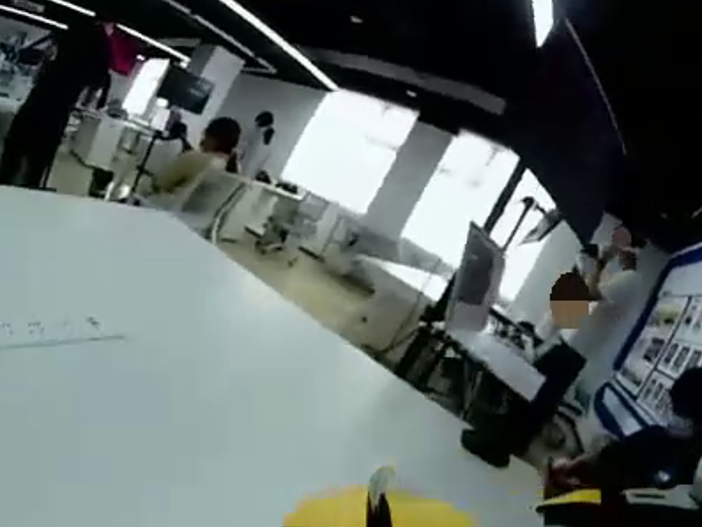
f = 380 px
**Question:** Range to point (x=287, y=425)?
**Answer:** 0.40 m

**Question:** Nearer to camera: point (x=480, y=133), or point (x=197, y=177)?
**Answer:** point (x=197, y=177)

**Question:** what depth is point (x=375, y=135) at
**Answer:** 5.18 m

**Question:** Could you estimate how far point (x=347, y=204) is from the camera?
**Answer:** 5.19 m

